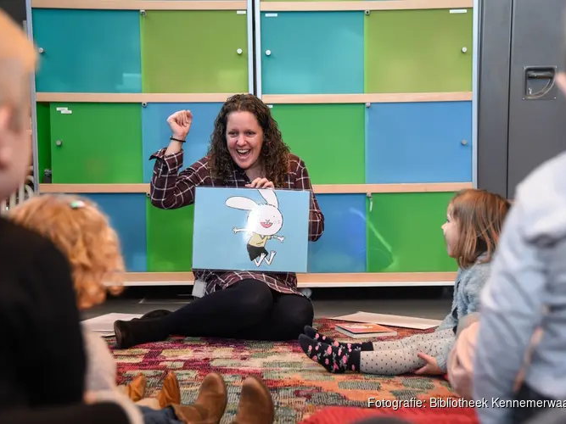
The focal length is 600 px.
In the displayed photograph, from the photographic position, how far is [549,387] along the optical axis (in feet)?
2.28

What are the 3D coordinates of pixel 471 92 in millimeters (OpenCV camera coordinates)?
(865, -548, 2771)

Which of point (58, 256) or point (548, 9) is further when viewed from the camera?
point (548, 9)

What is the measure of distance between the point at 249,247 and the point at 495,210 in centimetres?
88

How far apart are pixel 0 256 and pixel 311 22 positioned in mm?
2435

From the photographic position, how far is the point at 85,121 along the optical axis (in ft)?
9.14

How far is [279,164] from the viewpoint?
2174 mm

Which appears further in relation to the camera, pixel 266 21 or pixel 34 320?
pixel 266 21

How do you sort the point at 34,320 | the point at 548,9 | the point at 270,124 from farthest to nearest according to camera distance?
1. the point at 548,9
2. the point at 270,124
3. the point at 34,320

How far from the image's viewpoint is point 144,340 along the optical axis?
1.96 metres

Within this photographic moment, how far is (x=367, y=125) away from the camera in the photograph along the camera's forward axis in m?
2.81

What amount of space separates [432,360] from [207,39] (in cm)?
186

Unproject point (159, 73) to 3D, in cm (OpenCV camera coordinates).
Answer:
(-57, -64, 278)

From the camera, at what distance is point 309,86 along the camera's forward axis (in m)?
2.80

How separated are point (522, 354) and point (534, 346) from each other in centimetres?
4

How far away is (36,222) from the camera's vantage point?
0.90 metres

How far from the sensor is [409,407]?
1.26 m

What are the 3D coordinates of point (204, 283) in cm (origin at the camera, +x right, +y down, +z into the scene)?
(-28, 26, 214)

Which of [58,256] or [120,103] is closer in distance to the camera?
[58,256]

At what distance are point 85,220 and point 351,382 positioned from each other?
2.80ft

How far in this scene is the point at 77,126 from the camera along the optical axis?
2.78 meters

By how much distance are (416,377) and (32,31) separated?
2272 millimetres

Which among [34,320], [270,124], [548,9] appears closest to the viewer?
[34,320]
